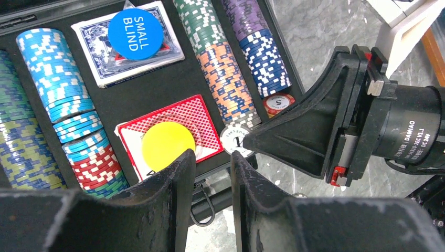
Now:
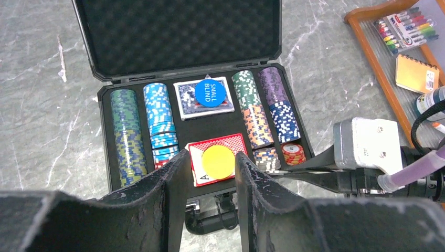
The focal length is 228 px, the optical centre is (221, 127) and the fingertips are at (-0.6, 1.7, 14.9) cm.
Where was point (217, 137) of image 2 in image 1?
[163, 107]
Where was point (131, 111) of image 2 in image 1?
[3, 87]
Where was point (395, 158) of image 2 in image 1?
out of view
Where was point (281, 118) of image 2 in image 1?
[260, 60]
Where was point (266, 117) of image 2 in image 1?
[237, 61]
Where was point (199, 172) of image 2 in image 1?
[141, 167]
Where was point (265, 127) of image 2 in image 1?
[236, 79]
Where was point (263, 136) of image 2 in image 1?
[234, 93]
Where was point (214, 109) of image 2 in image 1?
[151, 62]
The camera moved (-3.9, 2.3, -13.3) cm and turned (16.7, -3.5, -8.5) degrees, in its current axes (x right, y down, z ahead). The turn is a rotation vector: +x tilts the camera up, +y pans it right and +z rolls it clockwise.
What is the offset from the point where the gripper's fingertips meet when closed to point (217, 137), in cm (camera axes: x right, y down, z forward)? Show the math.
In image 1: (163, 107)
Lens distortion: small
Corrected for the turn = (163, 107) rotated by (-16.7, 3.5, 8.5) degrees = (176, 166)
Disparity in x = 176 - 217 = -41 px
Pixels from centre = 176 - 221 = -45 px
Depth = (focal length × move right - pixels from centre × move ahead) / disparity = (228 × (-3.9) - (-45) × (-13.3)) / (-41) = (-889.2 - 598.5) / (-41) = -1487.7 / (-41) = 36.3 cm
Right of the camera = (x - centre x) × depth / focal length = (217 - 221) × 36.3 / 228 = -0.6 cm
Down from the camera = (y - centre y) × depth / focal length = (137 - 127) × 36.3 / 228 = 1.6 cm
Offset = (right, down, depth) - fingertips = (-0.6, 1.6, 36.3) - (-0.6, 1.7, 14.9) = (0.0, -0.1, 21.4) cm
Is that point where the fingertips would close? no
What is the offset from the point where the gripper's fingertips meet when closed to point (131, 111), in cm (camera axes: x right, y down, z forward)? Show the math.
In image 1: (3, 87)
Lens distortion: small
Corrected for the turn = (3, 87) rotated by (-16.7, 3.5, 8.5) degrees = (36, 126)
Disparity in x = 36 - 131 = -95 px
Pixels from centre = 36 - 221 = -185 px
Depth = (focal length × move right - pixels from centre × move ahead) / disparity = (228 × (-3.9) - (-185) × (-13.3)) / (-95) = (-889.2 - 2460.5) / (-95) = -3349.7 / (-95) = 35.3 cm
Right of the camera = (x - centre x) × depth / focal length = (131 - 221) × 35.3 / 228 = -13.9 cm
Down from the camera = (y - centre y) × depth / focal length = (111 - 127) × 35.3 / 228 = -2.5 cm
Offset = (right, down, depth) - fingertips = (-13.9, -2.5, 35.3) - (-0.6, 1.7, 14.9) = (-13.3, -4.2, 20.4) cm
Is that point where the fingertips would close? no
